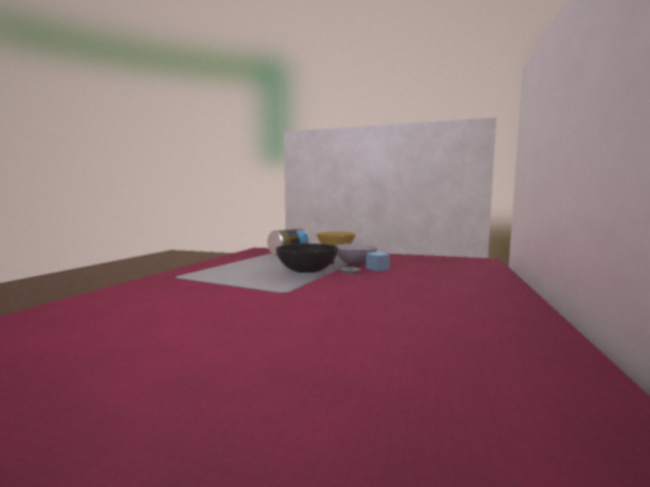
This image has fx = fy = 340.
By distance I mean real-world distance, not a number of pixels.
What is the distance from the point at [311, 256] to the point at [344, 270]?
3.5 inches
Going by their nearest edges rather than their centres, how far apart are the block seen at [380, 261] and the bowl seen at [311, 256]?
2.8 inches
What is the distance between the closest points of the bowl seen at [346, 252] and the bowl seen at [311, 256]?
1.0 inches
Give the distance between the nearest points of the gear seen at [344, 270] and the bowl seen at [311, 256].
0.9 inches
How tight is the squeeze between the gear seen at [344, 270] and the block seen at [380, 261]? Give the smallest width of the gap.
1.4 inches
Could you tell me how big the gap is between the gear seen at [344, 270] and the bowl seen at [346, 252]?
1.7 inches
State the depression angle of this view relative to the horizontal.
7°
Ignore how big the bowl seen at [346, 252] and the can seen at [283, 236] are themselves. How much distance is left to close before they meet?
6.2 inches
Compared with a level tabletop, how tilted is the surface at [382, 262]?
90°
